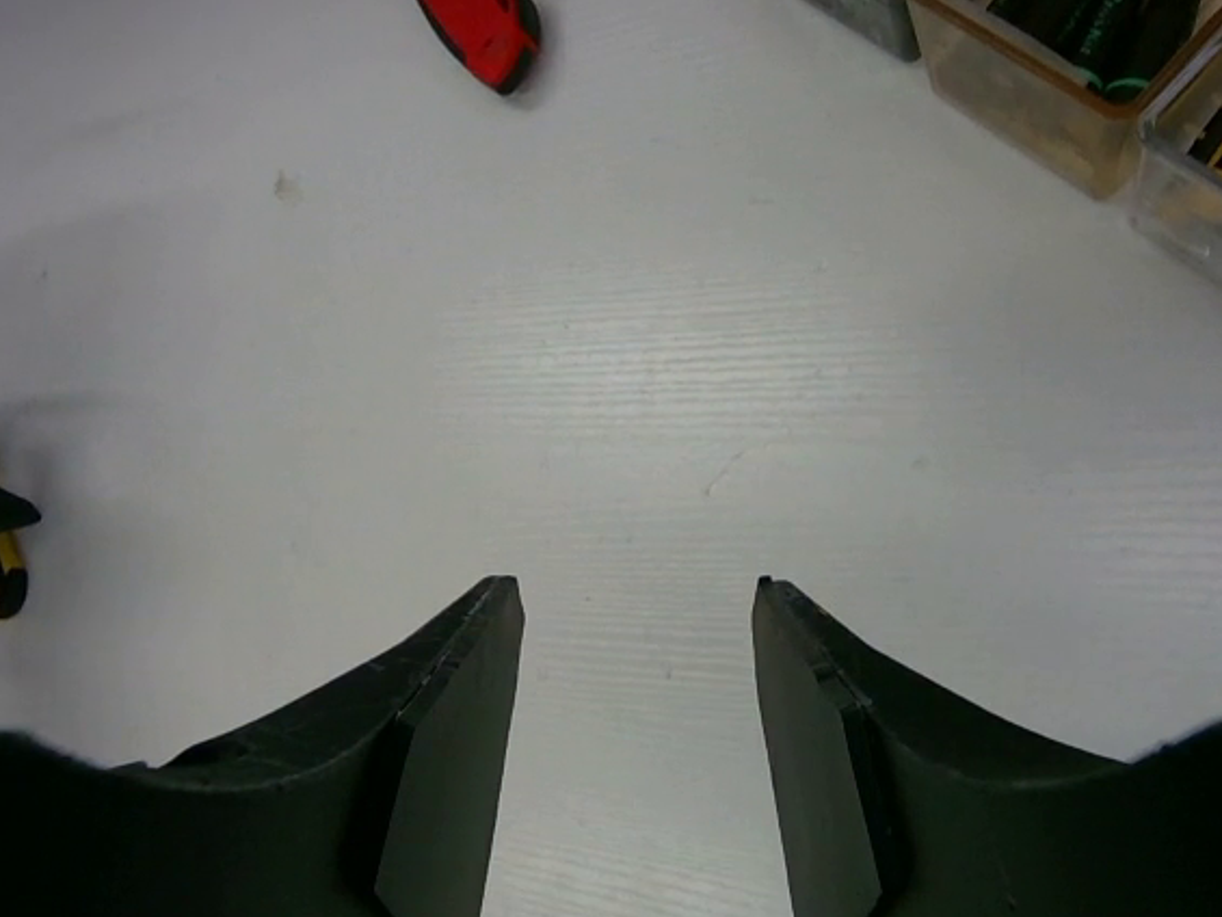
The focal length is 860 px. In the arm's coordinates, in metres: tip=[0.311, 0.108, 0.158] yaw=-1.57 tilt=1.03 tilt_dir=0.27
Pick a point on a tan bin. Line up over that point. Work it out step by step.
Tan bin: at (1019, 81)
Spot straight below the gripper: (828, 588)
Offset right in the image ≈ 0.069 m
Offset up in the image ≈ 0.140 m
Image right, in the arm's axes = (cos(yaw), sin(yaw)) = (cos(-1.57), sin(-1.57)) = (0.001, -1.000)
Image up, in the arm's axes = (-sin(yaw), cos(yaw)) = (1.000, 0.001)
Move = offset right × image right + offset up × image up = 0.069 × (0.001, -1.000) + 0.140 × (1.000, 0.001) = (0.140, -0.069) m
New position = tip + move = (0.311, 0.108) + (0.140, -0.069) = (0.451, 0.039) m
Length of the move = √(0.140² + (-0.069)²) = 0.156 m
Lined up before the move (within 0.02 m)? 0.156 ≥ 0.02, so no
